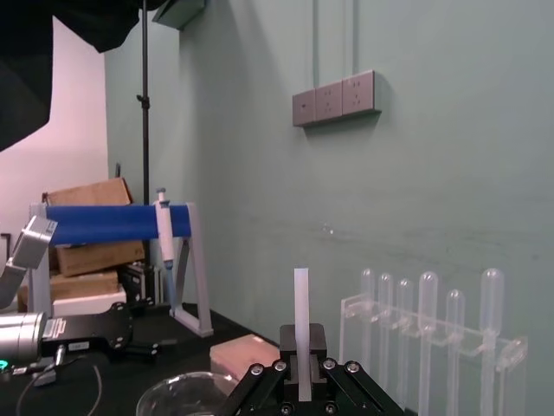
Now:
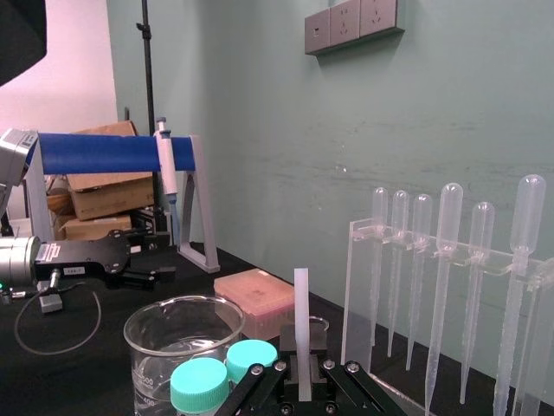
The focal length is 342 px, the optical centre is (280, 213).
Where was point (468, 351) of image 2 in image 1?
out of view
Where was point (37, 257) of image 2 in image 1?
[44, 334]
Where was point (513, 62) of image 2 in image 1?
[476, 144]
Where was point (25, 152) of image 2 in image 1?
[48, 239]
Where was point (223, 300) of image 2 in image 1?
[227, 376]
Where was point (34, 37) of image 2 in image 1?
[39, 106]
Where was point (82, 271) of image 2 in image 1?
[86, 346]
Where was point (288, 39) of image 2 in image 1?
[277, 111]
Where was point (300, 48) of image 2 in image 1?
[288, 120]
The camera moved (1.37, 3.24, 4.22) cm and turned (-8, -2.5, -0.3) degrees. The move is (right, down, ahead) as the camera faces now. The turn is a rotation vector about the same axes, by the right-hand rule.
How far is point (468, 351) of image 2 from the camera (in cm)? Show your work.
Same point in image 1: out of view, so can't triangulate
Estimated depth ≈ 25.4 cm
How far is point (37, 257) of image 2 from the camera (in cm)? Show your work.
Same point in image 1: (44, 334)
Lens distortion: small
Corrected for the turn = (44, 334) rotated by (8, 2.5, 0.3) degrees = (73, 279)
Shift in x = 73 − 37 = 36 px
Pixels from centre = 73 − 280 = -207 px
Depth = (focal length × move right − pixels from centre × move ahead) / shift = (342 × 1.37 − (-207) × 4.22) / 36 = (468.54 − (-873.54)) / 36 = 1342.08 / 36 = 37.3 cm
